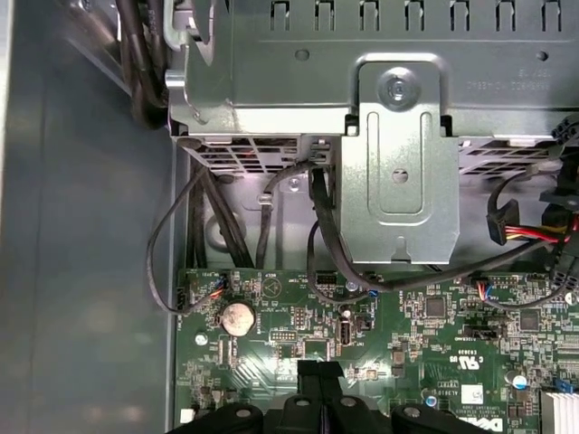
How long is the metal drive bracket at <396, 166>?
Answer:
3.2 inches.
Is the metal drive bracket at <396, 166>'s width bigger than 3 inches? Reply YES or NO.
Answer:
NO.
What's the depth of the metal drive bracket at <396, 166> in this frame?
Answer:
5.8 inches.
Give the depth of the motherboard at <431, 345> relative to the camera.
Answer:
8.7 inches.
